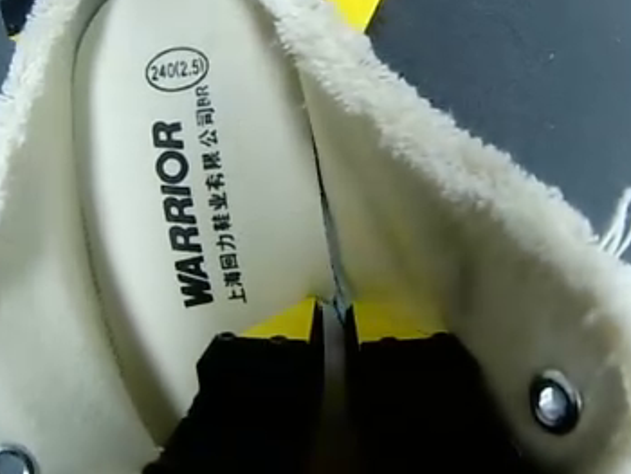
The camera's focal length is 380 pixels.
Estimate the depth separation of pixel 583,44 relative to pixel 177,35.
by 0.024 m
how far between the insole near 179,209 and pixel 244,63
Best guess: 0.041 m.
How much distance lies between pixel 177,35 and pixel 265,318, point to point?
The distance is about 0.080 m.
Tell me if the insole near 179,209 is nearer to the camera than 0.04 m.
no
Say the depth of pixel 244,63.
0.088 m or so.
